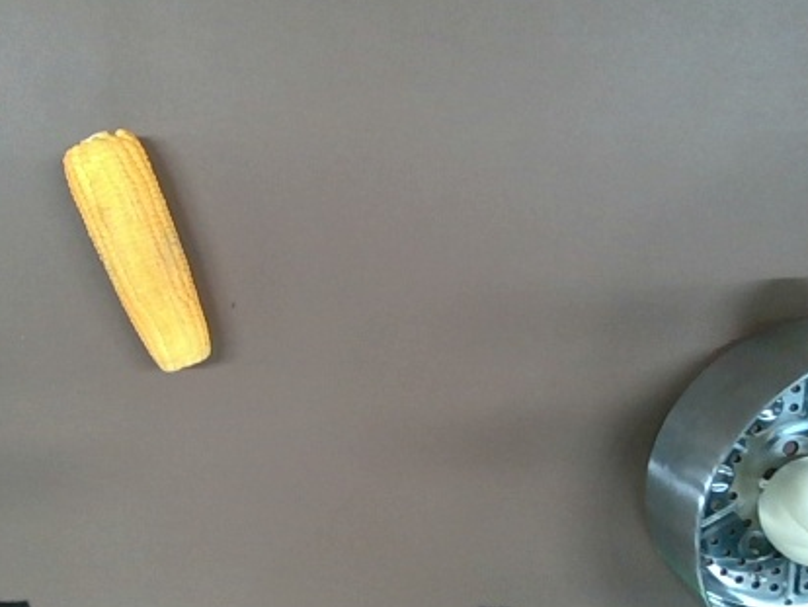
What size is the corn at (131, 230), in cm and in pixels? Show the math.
True size ≈ 15.2 cm
Edge pixels: (93, 135), (185, 365)
Size in the image = √((185 − 93)² + (365 − 135)²) = 248 px
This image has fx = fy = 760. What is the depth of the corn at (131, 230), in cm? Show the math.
Depth = focal length × true size ÷ size in the image = 760 × 15.2 ÷ 248 = 46.6 cm
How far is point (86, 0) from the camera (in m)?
0.467
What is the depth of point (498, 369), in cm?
52.5
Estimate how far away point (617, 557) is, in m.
0.561
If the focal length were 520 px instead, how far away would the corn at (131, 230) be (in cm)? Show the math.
Depth = focal length × true size ÷ size in the image = 520 × 15.2 ÷ 248 = 31.9 cm
